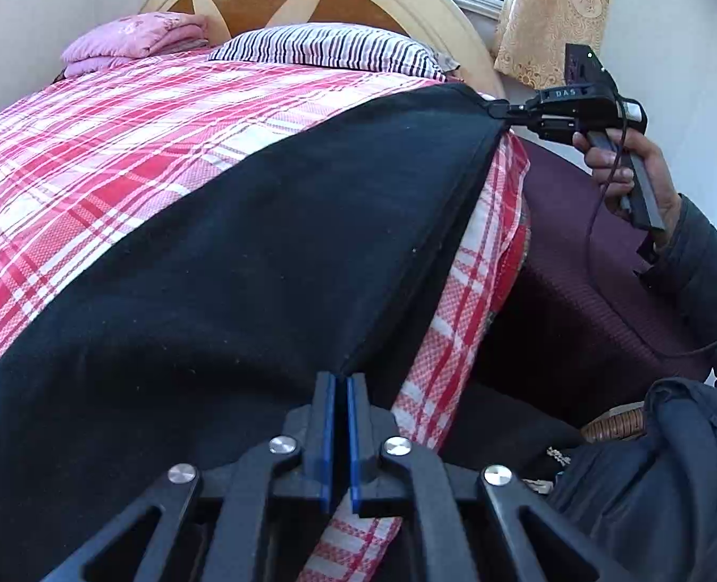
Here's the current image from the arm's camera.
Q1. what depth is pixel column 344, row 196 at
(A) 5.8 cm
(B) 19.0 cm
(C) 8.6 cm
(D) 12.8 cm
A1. (B) 19.0 cm

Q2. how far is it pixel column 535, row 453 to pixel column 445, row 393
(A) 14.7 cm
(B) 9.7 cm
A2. (B) 9.7 cm

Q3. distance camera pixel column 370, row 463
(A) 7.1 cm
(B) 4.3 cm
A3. (A) 7.1 cm

